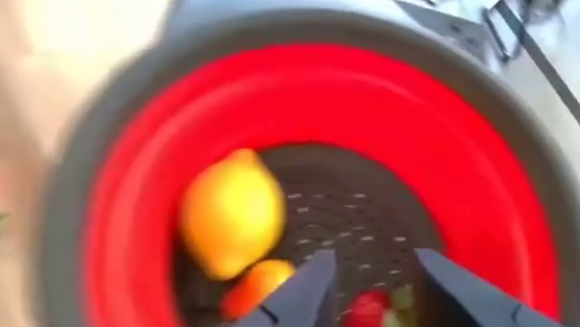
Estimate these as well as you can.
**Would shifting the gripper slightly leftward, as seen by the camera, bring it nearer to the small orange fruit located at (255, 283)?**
yes

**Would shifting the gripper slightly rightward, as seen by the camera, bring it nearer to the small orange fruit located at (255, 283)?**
no

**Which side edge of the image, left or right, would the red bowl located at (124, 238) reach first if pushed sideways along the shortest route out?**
left

